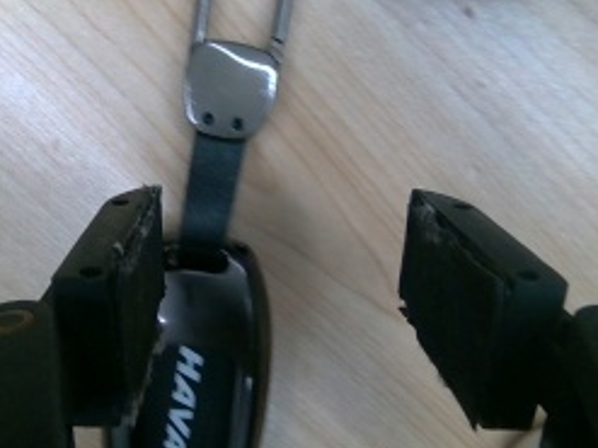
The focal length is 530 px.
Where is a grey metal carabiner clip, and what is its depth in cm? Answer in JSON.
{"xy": [233, 69], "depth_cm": 11.6}
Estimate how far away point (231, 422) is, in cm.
13.0
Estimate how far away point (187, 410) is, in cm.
13.0
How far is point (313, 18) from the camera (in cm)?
12.2
